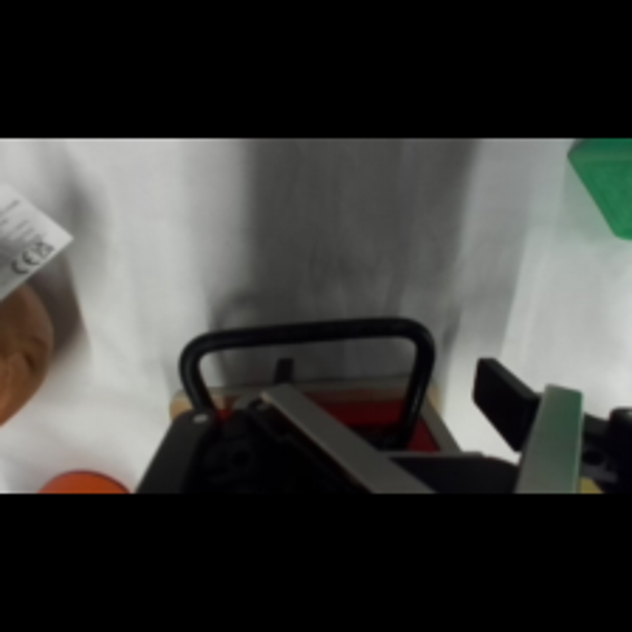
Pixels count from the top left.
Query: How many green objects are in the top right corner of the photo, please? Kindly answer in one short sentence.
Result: There is one green object in the top right corner.
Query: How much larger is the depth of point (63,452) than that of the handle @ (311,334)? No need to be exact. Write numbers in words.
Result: seven centimetres
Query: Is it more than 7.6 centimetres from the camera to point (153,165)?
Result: yep
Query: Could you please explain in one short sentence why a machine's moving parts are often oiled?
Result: Oil reduces friction and wear between the moving parts.
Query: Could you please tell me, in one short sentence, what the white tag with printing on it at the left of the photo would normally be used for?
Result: It is normally used to give information about the product it is attached to.
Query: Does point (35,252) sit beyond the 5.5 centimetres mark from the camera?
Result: yep
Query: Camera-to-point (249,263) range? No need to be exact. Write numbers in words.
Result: seventeen centimetres
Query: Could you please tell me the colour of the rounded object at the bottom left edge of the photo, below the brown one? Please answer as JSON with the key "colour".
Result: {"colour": "orange"}
